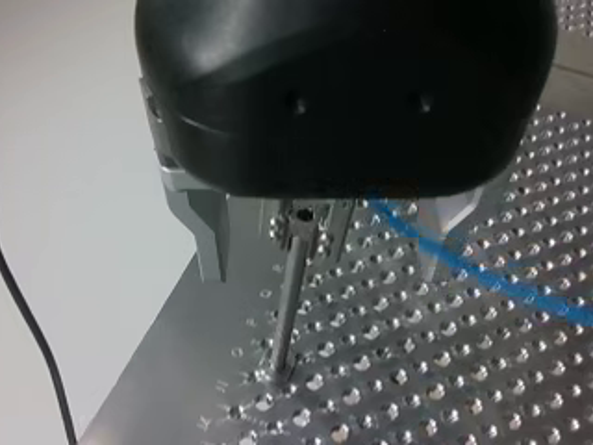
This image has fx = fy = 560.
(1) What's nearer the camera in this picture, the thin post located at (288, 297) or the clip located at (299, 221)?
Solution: clip
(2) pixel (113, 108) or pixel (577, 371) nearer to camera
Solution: pixel (577, 371)
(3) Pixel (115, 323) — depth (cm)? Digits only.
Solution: 91.7
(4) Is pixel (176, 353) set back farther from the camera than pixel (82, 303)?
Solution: No
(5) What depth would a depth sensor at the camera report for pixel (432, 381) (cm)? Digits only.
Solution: 29.6
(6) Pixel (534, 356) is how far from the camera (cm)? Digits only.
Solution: 31.3
